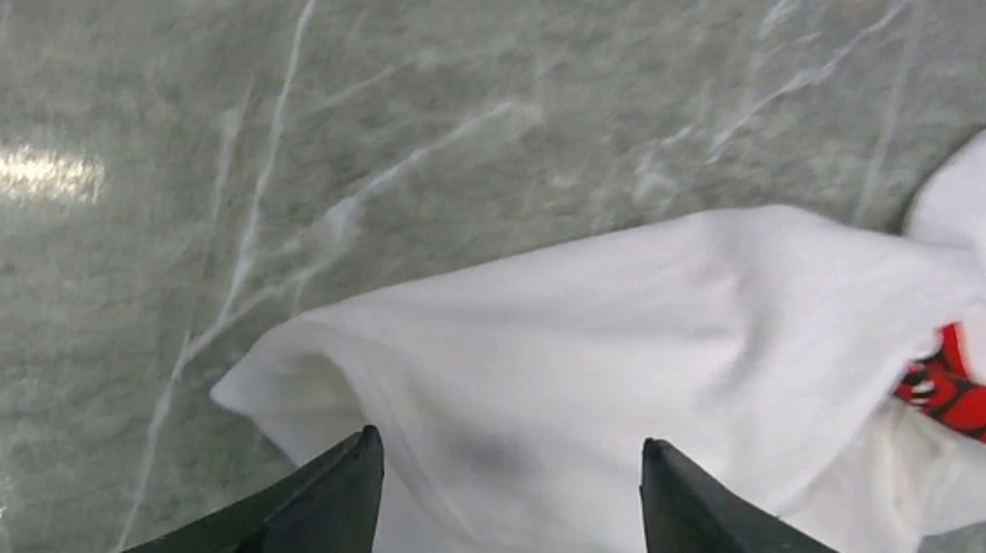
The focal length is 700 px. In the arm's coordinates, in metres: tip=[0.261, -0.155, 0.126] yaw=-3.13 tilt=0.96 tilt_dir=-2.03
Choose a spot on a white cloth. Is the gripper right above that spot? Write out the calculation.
White cloth: pixel (751, 336)
Spot straight below the gripper: (382, 412)
Error right in the picture ≈ 0.137 m
Error up in the picture ≈ 0.023 m
Picture right, in the arm's axes = (cos(yaw), sin(yaw)) = (cos(-3.13), sin(-3.13)) = (-1.000, -0.012)
Picture up, in the arm's axes = (-sin(yaw), cos(yaw)) = (0.012, -1.000)
Move = error right × picture right + error up × picture up = 0.137 × (-1.000, -0.012) + 0.023 × (0.012, -1.000) = (-0.137, -0.025) m
New position = tip + move = (0.261, -0.155) + (-0.137, -0.025) = (0.124, -0.180) m
Distance to move = √((-0.137)² + (-0.025)²) = 0.139 m
Lined up (within 0.02 m)? 0.139 ≥ 0.02, so no
